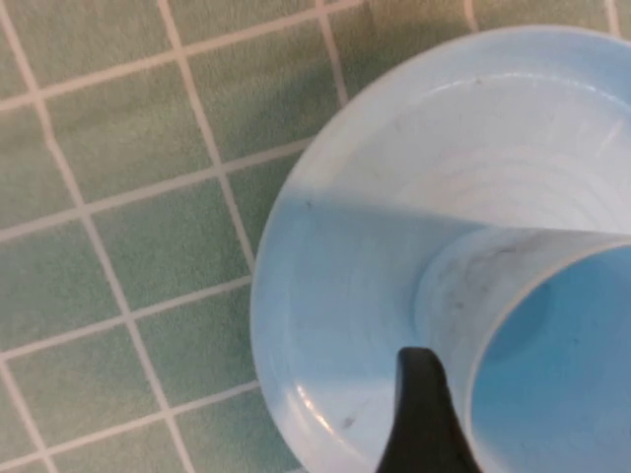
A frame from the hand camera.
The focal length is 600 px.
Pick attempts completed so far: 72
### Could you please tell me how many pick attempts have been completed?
72 pick attempts

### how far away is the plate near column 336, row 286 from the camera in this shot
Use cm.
Somewhere near 23.0cm.

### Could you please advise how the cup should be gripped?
Gently, by its rim or side

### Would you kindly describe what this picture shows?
A pale blue cup sits on a matching round plate over a green surface with pale grid lines, with a dark gripper tip at the bottom edge.

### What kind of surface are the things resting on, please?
A green surface with a pale grid

